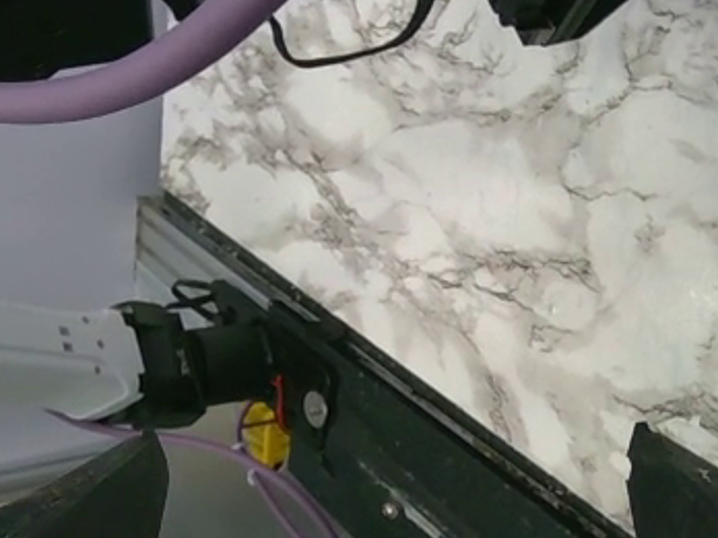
Am I right that the spot at (x=599, y=506) is closer to the camera than the spot at (x=19, y=287), or not? Write 1 for yes and 0 for no. Answer: 1
Taking the spot at (x=688, y=1) as the reference, how far behind it is the spot at (x=368, y=248) in depth? (Unit: inches) Answer: Around 8.2 inches
In three-dimensional space, how far apart are the spot at (x=710, y=106) and the spot at (x=21, y=21)? (Unit: inches) Answer: Around 10.4 inches
Is the spot at (x=461, y=71) nearer to the camera than the spot at (x=710, y=106), or the other way round? Answer: The spot at (x=710, y=106)
Can you tell how far the spot at (x=21, y=21) is from the camera? (Unit: inches) Answer: Around 7.9 inches
